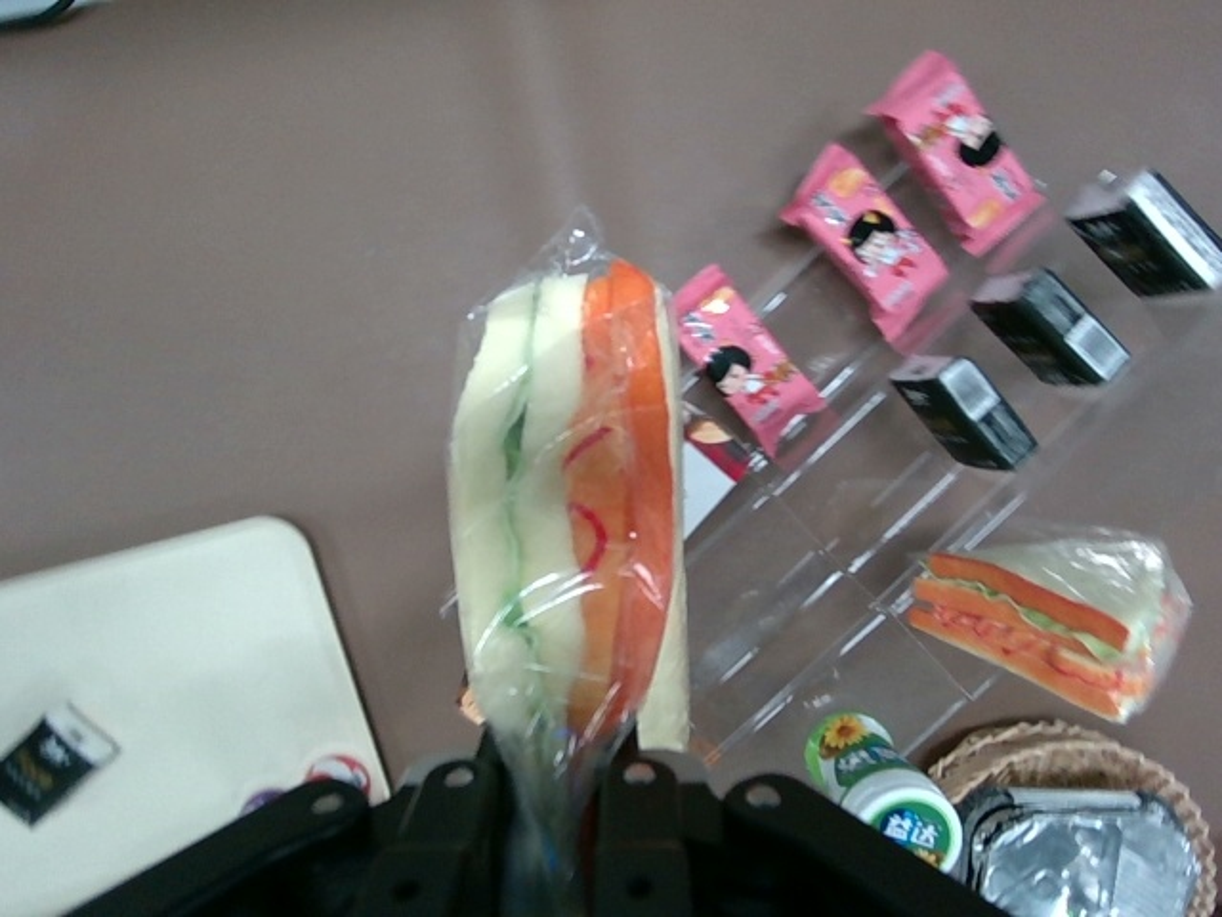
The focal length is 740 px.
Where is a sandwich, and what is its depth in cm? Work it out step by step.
Location: (571, 537)
Edge pixels: (453, 566), (682, 560)
Size in pixels = √((682 - 453)² + (566 - 560)²) = 229 px
Actual size ≈ 4.5 cm
Distance from the camera = focal length × actual size / size in pixels = 740 × 4.5 / 229 = 14.5 cm
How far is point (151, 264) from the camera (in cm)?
52.2
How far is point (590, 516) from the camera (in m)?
0.145
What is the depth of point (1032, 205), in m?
0.476
